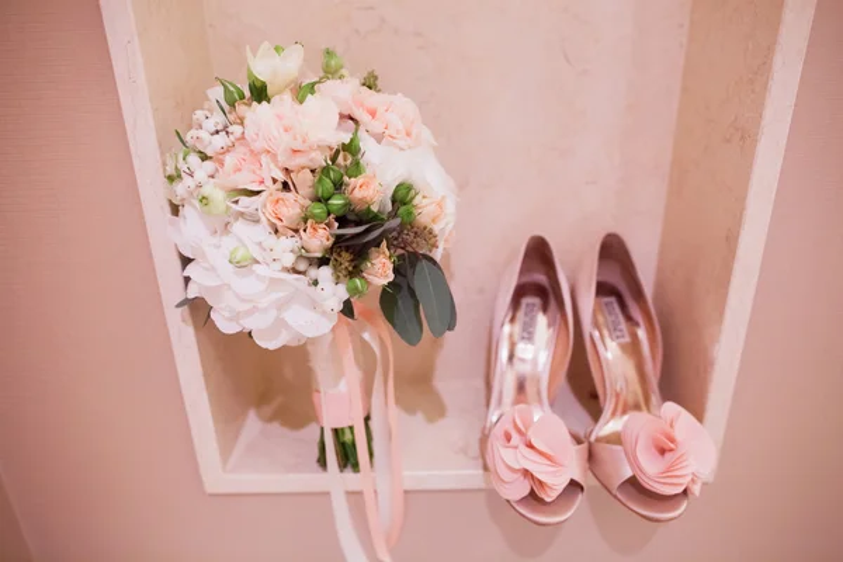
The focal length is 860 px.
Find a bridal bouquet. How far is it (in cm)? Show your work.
Pixel: (314, 215)
Endpoints: (263, 47), (368, 447)
Apparent size = sqrt((368 - 263)^2 + (447 - 47)^2) = 414 px
Actual size: about 29.1 cm
Distance = focal length * actual size / apparent size = 860 * 29.1 / 414 = 60.4 cm
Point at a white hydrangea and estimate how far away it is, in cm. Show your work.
Pixel: (250, 283)
Endpoints: (170, 221), (322, 335)
Apparent size = sqrt((322 - 170)^2 + (335 - 221)^2) = 190 px
Actual size: about 13.5 cm
Distance = focal length * actual size / apparent size = 860 * 13.5 / 190 = 61.1 cm
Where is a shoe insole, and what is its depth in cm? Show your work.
Pixel: (621, 360)
Endpoints: (613, 284), (620, 443)
Apparent size = sqrt((620 - 613)^2 + (443 - 284)^2) = 159 px
Actual size: about 15.0 cm
Distance = focal length * actual size / apparent size = 860 * 15.0 / 159 = 81.1 cm
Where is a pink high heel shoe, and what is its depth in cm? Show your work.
Pixel: (632, 398)
Endpoints: (602, 240), (666, 519)
Apparent size = sqrt((666 - 602)^2 + (519 - 240)^2) = 286 px
Actual size: about 25.7 cm
Distance = focal length * actual size / apparent size = 860 * 25.7 / 286 = 77.3 cm
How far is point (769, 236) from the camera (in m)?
0.676
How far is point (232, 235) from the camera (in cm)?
60.4
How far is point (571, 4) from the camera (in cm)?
74.8
